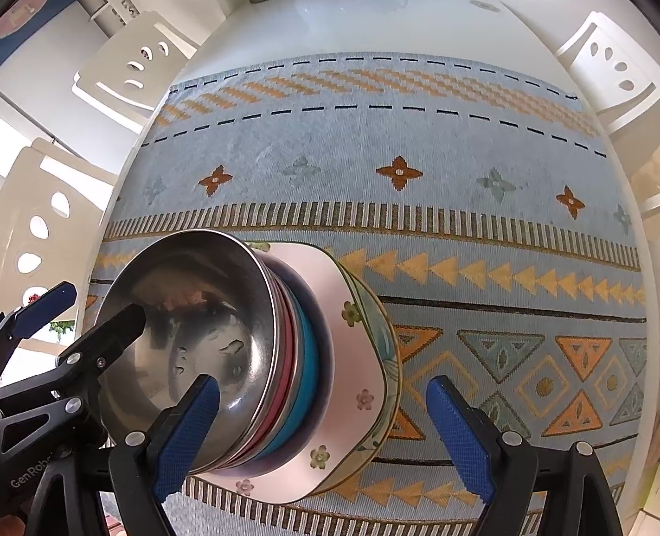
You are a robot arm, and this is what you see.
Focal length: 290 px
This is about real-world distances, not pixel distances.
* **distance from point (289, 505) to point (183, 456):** 0.166 m
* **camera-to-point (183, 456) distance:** 0.067 m
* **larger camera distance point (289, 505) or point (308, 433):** Point (289, 505)
